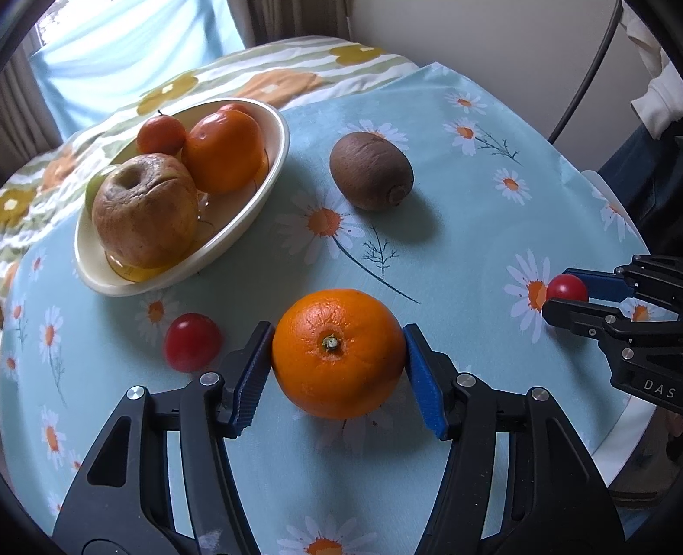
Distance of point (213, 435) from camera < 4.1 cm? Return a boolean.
false
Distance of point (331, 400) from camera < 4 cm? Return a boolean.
false
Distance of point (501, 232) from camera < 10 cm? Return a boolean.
false
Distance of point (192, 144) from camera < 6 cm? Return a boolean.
false
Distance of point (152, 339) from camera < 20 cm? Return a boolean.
true
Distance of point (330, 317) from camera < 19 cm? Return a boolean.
true
